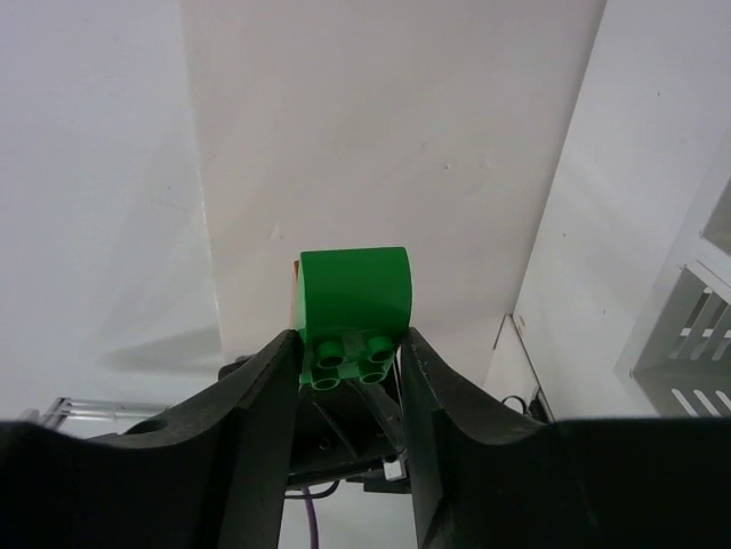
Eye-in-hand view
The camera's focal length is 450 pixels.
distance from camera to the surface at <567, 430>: 3.4 cm.
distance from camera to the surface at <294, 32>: 59.2 cm.
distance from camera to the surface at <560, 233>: 65.8 cm.
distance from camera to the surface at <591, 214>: 57.1 cm.
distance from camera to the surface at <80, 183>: 71.4 cm.
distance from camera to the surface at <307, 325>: 13.0 cm.
